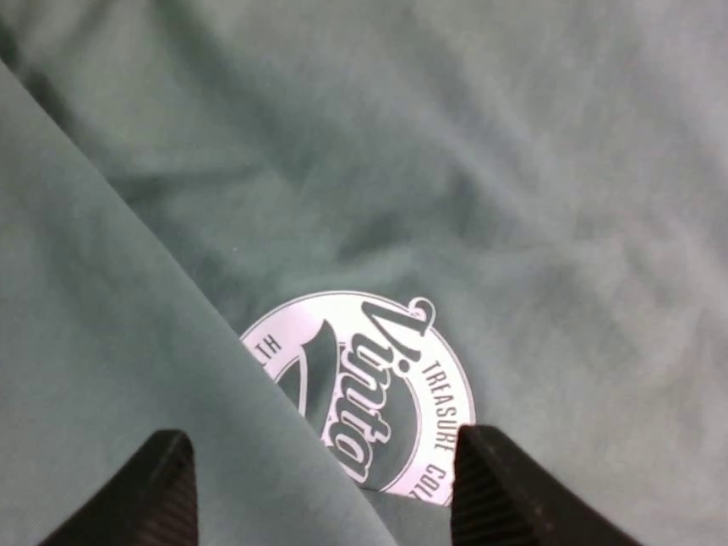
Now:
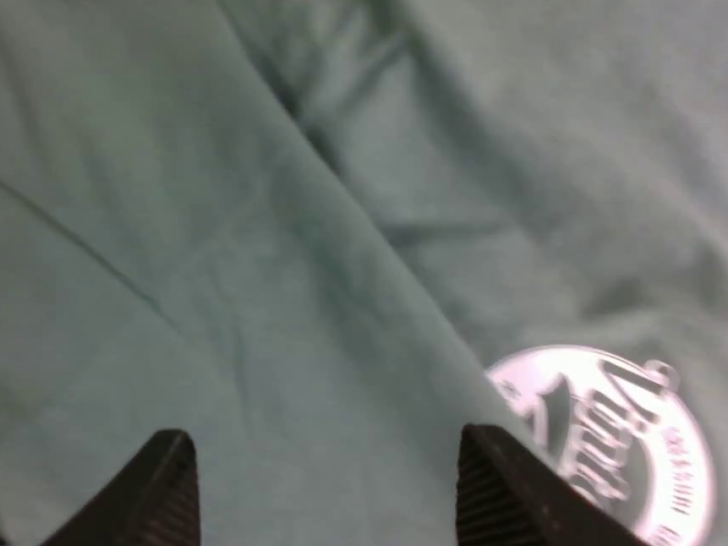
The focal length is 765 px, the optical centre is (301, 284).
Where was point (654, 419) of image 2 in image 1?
[416, 357]
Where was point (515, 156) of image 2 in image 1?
[260, 91]
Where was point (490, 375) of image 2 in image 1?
[248, 333]
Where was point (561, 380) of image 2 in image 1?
[326, 328]
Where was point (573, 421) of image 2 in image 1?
[339, 369]
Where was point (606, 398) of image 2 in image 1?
[370, 341]
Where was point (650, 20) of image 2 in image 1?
out of view
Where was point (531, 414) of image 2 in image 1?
[294, 367]
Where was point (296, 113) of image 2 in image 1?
[15, 59]
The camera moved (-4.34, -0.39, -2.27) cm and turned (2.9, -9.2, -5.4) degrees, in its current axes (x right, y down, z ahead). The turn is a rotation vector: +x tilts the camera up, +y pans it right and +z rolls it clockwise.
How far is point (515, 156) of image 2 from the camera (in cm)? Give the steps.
Same point in image 1: (260, 91)
Lens distortion: small
With the camera's turn undone = (260, 91) rotated by (-2.9, 9.2, 5.4) degrees = (399, 133)
Disparity in x = 399 - 515 = -116 px
Pixels from centre = 399 - 301 = 98 px
Depth = (focal length * move right - pixels from centre * move ahead) / disparity = (765 * (-4.34) - 98 * (-2.27)) / (-116) = (-3320.1 - (-222.46)) / (-116) = -3097.64 / (-116) = 26.7 cm
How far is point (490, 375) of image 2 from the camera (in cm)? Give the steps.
Same point in image 1: (248, 333)
Lens distortion: small
With the camera's turn undone = (248, 333) rotated by (-2.9, 9.2, 5.4) degrees = (365, 373)
Disparity in x = 365 - 490 = -125 px
Pixels from centre = 365 - 301 = 64 px
Depth = (focal length * move right - pixels from centre * move ahead) / disparity = (765 * (-4.34) - 64 * (-2.27)) / (-125) = (-3320.1 - (-145.28)) / (-125) = -3174.82 / (-125) = 25.4 cm
